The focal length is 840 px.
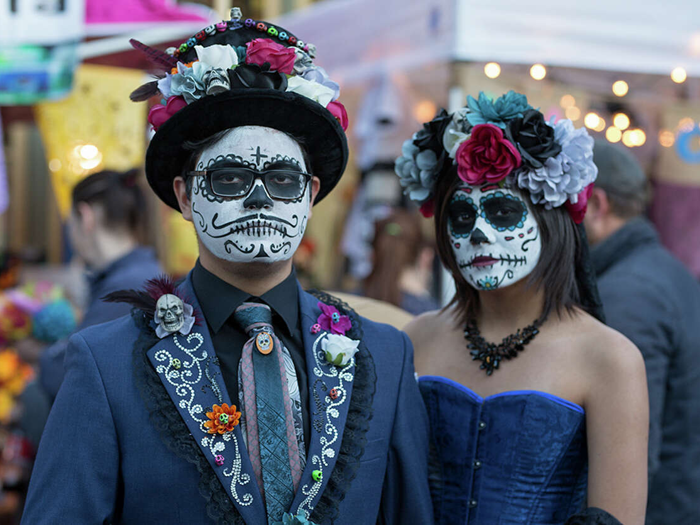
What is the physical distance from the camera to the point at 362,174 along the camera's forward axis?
6106 mm

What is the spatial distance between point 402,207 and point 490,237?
350 centimetres

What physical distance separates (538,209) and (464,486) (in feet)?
2.62

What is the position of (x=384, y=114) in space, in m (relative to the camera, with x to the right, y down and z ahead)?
(0.22, -0.92, 5.23)

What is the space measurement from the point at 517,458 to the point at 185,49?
1379mm

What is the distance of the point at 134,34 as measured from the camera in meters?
4.65

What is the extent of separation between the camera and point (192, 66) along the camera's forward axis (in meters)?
2.03

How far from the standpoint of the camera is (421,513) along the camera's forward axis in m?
2.09

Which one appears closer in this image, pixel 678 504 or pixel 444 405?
pixel 444 405

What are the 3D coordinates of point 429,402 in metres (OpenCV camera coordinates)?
(0.23, 0.41, 2.43)

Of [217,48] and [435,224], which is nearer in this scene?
[217,48]

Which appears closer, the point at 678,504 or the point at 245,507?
the point at 245,507

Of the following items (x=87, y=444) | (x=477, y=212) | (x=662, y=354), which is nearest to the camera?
(x=87, y=444)

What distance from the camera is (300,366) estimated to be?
6.71 ft

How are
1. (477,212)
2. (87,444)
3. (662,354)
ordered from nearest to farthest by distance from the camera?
(87,444) → (477,212) → (662,354)

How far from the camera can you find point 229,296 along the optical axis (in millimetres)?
2010

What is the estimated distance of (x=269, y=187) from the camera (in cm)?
198

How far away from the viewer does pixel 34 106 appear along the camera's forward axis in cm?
513

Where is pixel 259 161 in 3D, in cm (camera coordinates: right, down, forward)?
(-21, -24, 198)

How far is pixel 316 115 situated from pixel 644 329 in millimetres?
1515

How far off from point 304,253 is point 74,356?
4.51 meters

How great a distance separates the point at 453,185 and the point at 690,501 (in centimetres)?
155

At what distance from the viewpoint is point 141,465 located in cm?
182
